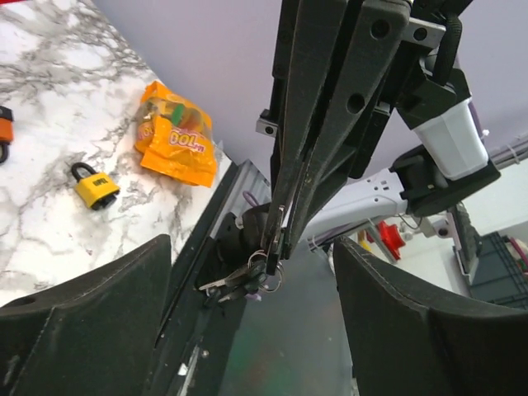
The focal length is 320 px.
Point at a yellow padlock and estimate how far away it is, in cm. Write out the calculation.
Position in the image: (96, 187)
Edges: (80, 195), (104, 173)
Size in the image = √((104 − 80)² + (195 − 173)²) = 33 px
True size ≈ 4.4 cm
Distance from the camera = focal length × true size / size in the image = 320 × 4.4 / 33 = 42.7 cm
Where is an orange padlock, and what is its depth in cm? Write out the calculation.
Position in the image: (6, 115)
Edges: (7, 108), (7, 158)
Size in the image = 158 − 108 = 50 px
True size ≈ 6.1 cm
Distance from the camera = focal length × true size / size in the image = 320 × 6.1 / 50 = 39.0 cm
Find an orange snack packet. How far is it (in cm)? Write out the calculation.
Position in the image: (175, 142)
Edges: (137, 119), (214, 148)
Size in the image = √((214 − 137)² + (148 − 119)²) = 82 px
True size ≈ 14.2 cm
Distance from the camera = focal length × true size / size in the image = 320 × 14.2 / 82 = 55.4 cm
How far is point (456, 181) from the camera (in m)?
0.429
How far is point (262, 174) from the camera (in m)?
0.852
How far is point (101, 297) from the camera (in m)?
0.083
